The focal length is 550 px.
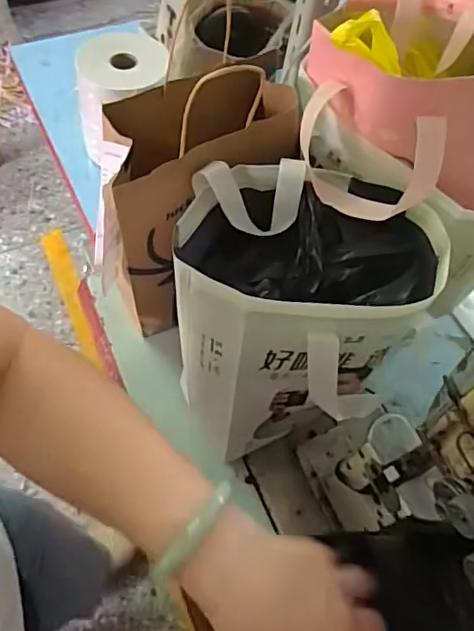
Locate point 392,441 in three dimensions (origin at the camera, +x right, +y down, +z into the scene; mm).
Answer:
(131, 96, 502)

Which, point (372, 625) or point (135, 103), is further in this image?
point (135, 103)

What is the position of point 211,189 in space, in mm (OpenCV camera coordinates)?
(-24, -123, 492)

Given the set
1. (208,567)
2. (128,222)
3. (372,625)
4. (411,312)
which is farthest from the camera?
(128,222)

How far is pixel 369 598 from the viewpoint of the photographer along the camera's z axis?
41.2 cm

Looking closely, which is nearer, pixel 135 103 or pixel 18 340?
pixel 18 340

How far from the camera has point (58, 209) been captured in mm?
1690

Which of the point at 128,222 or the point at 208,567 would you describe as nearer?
the point at 208,567

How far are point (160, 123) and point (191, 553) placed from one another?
1.152 ft

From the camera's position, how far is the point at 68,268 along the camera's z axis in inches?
61.42

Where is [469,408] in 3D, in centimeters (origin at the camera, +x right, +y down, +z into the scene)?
(13.2, 4.6, 33.4)

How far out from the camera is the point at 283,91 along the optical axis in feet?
1.661

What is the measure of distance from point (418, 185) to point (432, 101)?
0.234 ft

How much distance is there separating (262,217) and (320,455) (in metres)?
0.280

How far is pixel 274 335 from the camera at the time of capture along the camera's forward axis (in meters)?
0.463

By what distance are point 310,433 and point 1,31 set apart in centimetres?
206.1

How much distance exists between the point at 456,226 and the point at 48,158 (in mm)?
1635

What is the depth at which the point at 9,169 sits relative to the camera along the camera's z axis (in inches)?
69.07

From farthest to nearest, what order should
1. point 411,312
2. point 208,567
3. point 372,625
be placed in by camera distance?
point 411,312, point 372,625, point 208,567

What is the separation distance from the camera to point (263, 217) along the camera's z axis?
1.811ft

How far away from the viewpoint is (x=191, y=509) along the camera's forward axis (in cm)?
35.8

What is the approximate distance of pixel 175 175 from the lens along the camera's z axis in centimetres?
47.1

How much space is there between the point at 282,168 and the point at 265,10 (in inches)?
21.03
